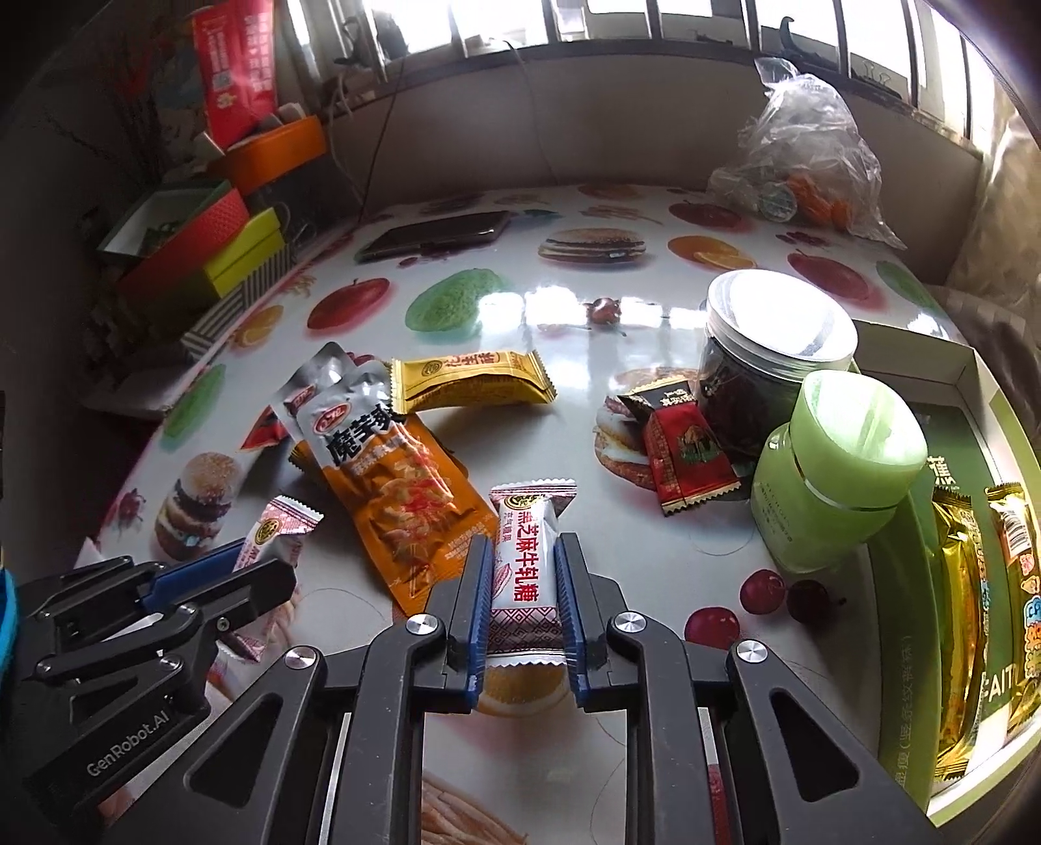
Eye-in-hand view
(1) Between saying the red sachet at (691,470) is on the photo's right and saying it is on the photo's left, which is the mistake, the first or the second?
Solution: The second
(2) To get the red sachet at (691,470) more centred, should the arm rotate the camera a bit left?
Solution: No
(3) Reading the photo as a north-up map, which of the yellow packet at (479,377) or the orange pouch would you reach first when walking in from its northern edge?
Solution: The yellow packet
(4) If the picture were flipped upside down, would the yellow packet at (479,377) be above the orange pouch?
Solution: No
